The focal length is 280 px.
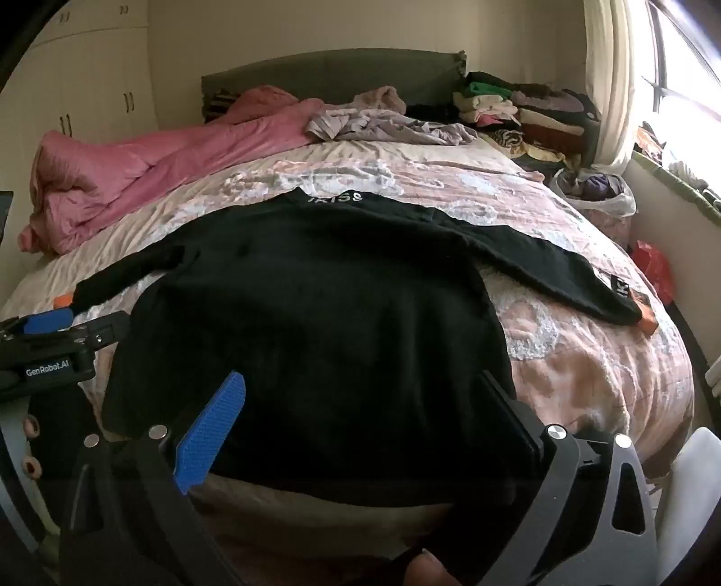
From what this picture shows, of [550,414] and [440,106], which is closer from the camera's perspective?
[550,414]

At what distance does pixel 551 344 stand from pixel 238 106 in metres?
2.119

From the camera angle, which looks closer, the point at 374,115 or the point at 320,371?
the point at 320,371

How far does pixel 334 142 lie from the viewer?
3.209 ft

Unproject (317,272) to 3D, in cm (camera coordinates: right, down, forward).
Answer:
(-4.7, -2.7, 30.7)

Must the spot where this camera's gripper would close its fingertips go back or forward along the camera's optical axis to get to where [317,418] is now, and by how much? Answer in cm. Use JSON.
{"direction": "forward", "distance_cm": 6.5}

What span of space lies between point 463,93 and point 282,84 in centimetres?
132.1

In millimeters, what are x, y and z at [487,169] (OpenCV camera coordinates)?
(377, -370, 684)

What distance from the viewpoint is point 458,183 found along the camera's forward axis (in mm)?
571

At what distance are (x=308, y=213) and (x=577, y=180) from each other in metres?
1.525

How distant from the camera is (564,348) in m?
0.219

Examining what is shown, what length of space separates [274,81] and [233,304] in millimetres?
2134

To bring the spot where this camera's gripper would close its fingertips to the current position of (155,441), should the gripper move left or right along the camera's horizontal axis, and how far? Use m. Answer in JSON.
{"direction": "left", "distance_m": 0.061}

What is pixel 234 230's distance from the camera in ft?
1.291

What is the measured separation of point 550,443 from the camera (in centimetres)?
5.8

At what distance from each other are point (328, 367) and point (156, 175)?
964 millimetres

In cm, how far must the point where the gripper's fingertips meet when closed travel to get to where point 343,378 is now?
9.3

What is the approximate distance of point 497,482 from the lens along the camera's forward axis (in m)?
0.152

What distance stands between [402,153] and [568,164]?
1.338 m

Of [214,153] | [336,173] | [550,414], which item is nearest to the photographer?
[550,414]

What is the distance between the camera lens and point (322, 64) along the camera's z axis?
4.961 ft

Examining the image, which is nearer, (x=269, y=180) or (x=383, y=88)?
(x=269, y=180)

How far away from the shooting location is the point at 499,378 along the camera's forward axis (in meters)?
0.204

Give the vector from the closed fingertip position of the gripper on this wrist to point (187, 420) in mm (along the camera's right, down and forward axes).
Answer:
(-56, 3, -60)

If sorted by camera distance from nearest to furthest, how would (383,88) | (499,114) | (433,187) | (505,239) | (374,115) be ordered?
(505,239)
(433,187)
(374,115)
(499,114)
(383,88)

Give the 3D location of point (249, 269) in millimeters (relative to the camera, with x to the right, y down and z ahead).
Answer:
(-131, -31, 314)

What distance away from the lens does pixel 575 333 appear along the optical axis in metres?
0.231
